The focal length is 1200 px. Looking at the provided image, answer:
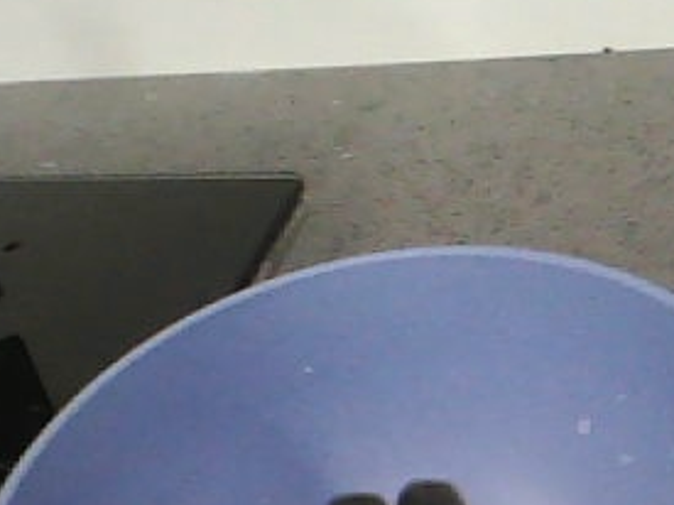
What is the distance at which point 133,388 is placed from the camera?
26.2 centimetres

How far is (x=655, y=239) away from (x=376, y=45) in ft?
0.630

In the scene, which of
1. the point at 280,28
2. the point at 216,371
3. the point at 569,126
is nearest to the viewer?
the point at 216,371

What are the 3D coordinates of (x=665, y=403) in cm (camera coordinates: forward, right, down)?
(24.3, 6.7, 3.1)

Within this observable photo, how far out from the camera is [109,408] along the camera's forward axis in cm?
25.9

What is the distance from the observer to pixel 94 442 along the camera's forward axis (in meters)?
0.257

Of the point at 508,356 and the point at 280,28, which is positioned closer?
the point at 508,356

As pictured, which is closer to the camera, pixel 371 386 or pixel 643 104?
pixel 371 386

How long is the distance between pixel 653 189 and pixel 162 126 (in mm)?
218

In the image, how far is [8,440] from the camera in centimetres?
35.9

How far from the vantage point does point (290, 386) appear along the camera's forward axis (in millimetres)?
283

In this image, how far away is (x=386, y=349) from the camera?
28.3cm

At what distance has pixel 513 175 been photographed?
1.426 ft

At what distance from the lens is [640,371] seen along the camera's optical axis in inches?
9.84

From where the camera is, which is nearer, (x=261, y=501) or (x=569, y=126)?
(x=261, y=501)

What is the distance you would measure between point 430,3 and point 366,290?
266 millimetres

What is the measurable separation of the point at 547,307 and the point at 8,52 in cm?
39.4

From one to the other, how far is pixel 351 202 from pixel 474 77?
10.0 centimetres

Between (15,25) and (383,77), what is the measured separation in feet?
0.595

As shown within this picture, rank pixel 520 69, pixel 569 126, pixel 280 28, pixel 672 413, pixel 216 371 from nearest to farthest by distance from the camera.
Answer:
pixel 672 413, pixel 216 371, pixel 569 126, pixel 520 69, pixel 280 28

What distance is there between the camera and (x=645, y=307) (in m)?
0.246

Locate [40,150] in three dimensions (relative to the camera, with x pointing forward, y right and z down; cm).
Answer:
(52.4, -12.7, -4.4)

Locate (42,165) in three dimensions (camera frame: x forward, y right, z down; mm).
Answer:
(512, -123, -37)
